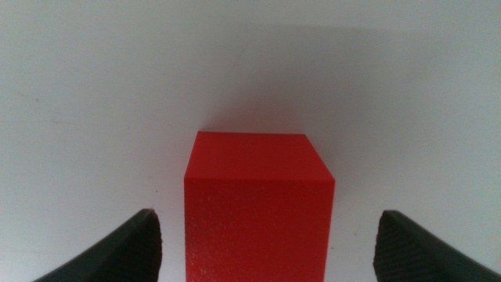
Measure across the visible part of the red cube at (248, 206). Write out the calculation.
Physical size ~ 4.7 cm
Edges: (185, 206), (332, 206)
Apparent size = 332 - 185 = 147 px
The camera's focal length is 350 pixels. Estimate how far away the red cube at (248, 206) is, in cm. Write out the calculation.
Distance from the camera = focal length * physical size / apparent size = 350 * 4.7 / 147 = 11.2 cm
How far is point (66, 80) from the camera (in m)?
0.148
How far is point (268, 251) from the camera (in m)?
0.116
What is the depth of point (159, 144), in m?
0.157
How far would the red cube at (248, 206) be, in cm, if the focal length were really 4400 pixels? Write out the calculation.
Distance from the camera = focal length * physical size / apparent size = 4400 * 4.7 / 147 = 140.7 cm
